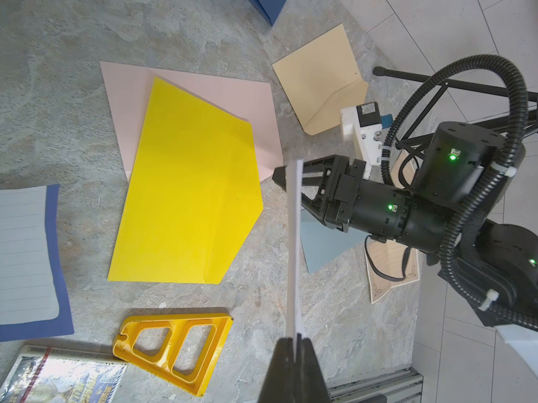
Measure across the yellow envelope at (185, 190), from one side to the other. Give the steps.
Physical size ≈ 16.8 cm
Edge pixels: (131, 178), (261, 208)
Size in pixels = √((261 − 131)² + (208 − 178)²) = 133 px
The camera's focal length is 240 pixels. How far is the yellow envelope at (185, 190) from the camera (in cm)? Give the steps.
Distance = focal length × physical size ÷ size in pixels = 240 × 16.8 ÷ 133 = 30.3 cm
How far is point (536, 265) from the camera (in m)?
0.22
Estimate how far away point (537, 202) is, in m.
0.63
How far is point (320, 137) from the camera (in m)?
0.46
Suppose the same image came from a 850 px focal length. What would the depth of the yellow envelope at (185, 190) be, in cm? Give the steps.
Distance = focal length × physical size ÷ size in pixels = 850 × 16.8 ÷ 133 = 107.4 cm
